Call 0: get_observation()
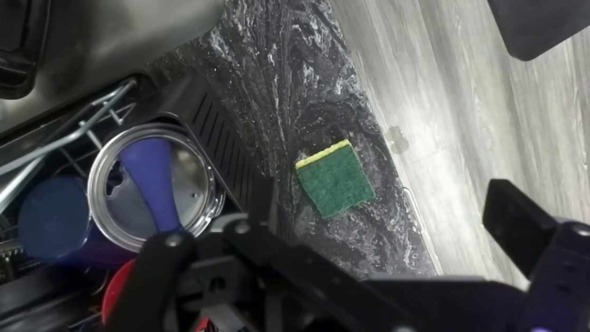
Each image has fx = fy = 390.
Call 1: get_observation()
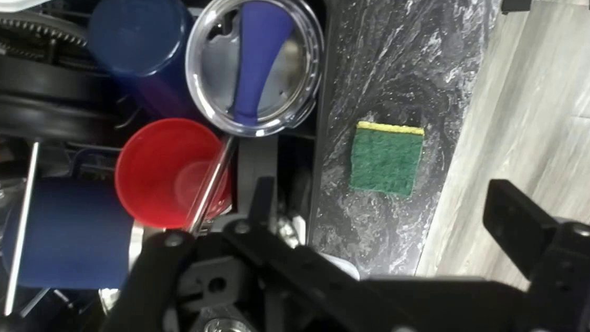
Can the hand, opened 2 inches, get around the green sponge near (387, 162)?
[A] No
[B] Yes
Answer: [A]
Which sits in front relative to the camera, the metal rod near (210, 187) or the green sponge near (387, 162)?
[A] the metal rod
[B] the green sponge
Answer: [A]
